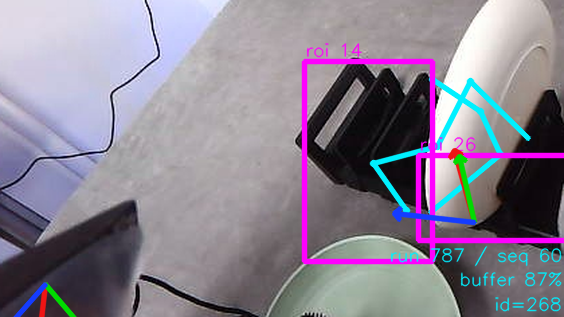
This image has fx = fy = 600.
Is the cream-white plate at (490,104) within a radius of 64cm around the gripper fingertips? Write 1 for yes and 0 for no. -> 1
